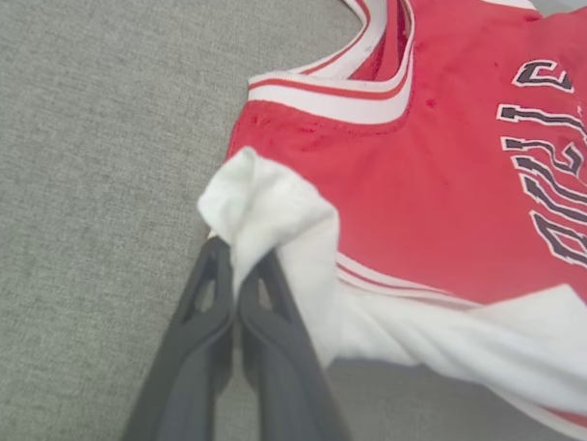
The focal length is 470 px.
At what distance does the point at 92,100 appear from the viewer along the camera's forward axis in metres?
0.191

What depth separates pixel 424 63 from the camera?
27.8 centimetres

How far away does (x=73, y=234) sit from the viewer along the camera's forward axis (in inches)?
6.65

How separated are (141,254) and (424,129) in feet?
0.522

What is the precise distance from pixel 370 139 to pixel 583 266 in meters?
0.125

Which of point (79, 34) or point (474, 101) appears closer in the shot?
point (79, 34)

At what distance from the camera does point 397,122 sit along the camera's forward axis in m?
0.242

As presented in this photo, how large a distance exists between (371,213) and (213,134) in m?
0.078

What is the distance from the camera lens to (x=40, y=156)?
0.571ft

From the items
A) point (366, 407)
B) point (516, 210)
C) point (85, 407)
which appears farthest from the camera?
point (516, 210)

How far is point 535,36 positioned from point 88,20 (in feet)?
0.962

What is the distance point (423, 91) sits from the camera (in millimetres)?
266

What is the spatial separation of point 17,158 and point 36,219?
26 millimetres

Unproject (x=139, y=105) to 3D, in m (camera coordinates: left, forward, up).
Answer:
(0.067, 0.199, 0.050)

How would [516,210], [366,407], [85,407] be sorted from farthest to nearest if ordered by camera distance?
[516,210], [366,407], [85,407]

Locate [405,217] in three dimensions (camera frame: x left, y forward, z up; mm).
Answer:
(-49, 217, 1)

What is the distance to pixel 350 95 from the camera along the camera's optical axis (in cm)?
23.2

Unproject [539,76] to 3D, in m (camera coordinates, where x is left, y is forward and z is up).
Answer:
(-0.151, 0.304, 0.089)

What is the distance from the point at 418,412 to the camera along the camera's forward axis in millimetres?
197

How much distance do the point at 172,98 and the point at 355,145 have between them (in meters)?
0.088

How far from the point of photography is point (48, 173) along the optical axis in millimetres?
173

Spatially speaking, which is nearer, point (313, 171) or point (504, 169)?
point (313, 171)
